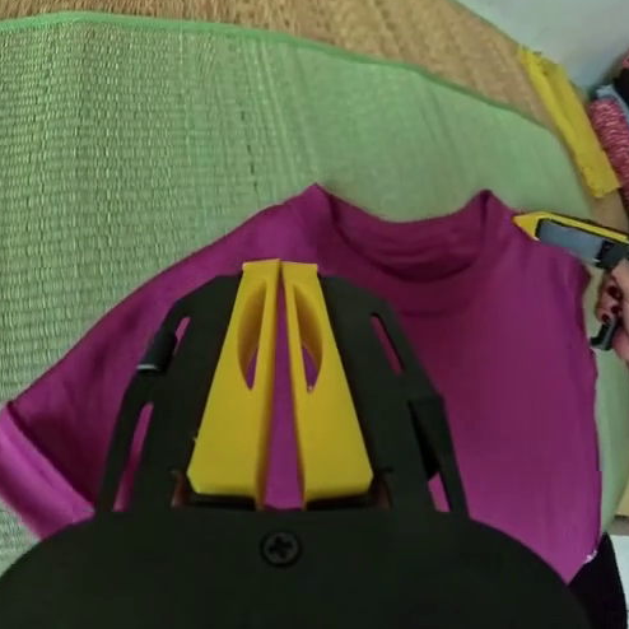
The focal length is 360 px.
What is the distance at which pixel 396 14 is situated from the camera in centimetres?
35.1

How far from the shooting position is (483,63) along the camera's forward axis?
44.9 cm

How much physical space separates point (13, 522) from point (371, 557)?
18.9 cm

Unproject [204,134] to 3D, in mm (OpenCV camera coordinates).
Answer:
(-69, -115, 204)

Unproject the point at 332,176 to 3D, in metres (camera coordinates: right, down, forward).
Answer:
(0.015, -0.100, 0.250)

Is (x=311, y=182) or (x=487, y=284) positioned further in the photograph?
(x=487, y=284)

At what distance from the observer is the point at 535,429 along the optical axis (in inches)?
12.77

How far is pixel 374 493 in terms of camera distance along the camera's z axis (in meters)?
0.07

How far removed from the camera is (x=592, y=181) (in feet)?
1.95

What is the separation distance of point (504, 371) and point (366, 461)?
0.29 m

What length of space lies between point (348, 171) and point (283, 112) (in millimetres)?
66

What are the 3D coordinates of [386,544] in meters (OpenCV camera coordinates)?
(0.012, 0.037, 0.052)

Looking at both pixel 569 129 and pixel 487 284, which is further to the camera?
pixel 569 129

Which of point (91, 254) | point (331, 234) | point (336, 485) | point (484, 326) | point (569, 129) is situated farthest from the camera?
point (569, 129)

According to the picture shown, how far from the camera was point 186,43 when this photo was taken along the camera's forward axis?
20.4cm

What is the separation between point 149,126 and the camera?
18.6 centimetres

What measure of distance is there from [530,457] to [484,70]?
532 mm

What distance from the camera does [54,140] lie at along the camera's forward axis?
15.4 centimetres

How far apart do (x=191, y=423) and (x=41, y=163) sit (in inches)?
7.11

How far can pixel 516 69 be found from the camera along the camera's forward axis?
0.53m

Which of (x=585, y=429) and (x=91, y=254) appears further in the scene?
(x=585, y=429)

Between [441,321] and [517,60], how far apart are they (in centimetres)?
66.4

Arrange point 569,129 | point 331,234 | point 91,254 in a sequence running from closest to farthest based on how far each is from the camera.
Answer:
1. point 91,254
2. point 331,234
3. point 569,129
